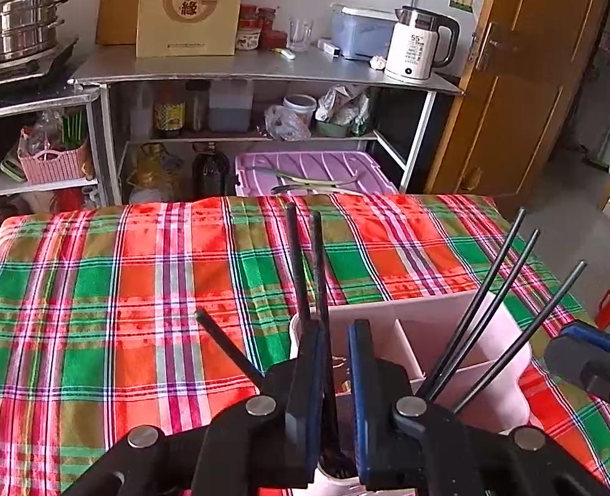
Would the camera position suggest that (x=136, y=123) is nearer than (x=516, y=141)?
Yes

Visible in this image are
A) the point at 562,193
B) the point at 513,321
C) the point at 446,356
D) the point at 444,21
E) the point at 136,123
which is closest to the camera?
the point at 446,356

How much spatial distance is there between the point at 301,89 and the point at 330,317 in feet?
4.55

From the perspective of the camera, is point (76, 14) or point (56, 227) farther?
point (76, 14)

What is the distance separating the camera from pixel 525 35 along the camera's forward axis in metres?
1.08

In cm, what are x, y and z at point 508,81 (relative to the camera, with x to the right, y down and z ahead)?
(76.2, -63.2, 120.4)

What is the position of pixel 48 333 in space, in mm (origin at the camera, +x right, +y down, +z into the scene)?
(-262, 88, 319)

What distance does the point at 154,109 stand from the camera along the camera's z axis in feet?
4.02

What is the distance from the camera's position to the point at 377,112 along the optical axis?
1.53 metres

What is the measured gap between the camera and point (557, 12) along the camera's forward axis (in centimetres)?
104.3

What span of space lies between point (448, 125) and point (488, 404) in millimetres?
1239

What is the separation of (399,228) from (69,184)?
967 millimetres

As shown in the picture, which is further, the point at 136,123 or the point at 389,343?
the point at 136,123

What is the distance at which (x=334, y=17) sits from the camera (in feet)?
4.14

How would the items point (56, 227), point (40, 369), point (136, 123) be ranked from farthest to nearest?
point (136, 123)
point (56, 227)
point (40, 369)

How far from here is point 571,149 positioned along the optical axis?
2905mm

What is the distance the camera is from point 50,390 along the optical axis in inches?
10.85

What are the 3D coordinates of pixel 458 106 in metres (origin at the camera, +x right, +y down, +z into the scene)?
(0.538, -0.500, 1.215)

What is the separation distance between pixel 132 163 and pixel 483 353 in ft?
4.49

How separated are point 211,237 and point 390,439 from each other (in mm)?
409

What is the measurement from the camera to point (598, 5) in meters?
1.08

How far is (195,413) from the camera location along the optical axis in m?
0.29

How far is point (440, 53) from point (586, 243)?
1681 millimetres
